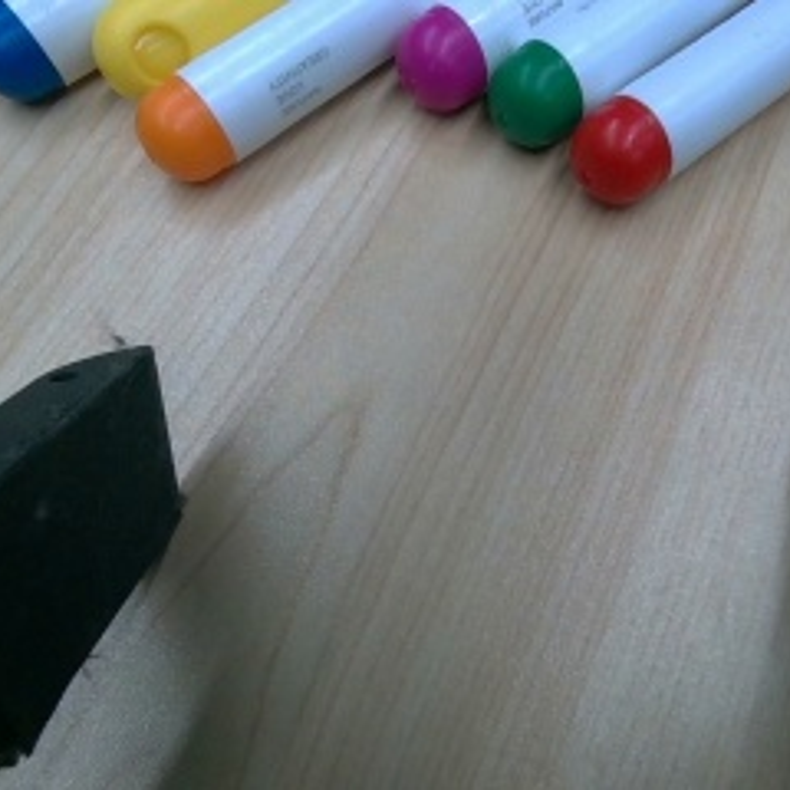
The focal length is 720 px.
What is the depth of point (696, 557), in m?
0.093
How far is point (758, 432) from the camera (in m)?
0.100
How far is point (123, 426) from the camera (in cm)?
7.2
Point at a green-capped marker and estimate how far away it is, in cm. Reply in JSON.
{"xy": [531, 93], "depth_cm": 10.6}
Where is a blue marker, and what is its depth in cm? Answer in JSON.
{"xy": [24, 37], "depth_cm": 11.0}
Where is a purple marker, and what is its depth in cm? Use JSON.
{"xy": [465, 37], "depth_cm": 10.9}
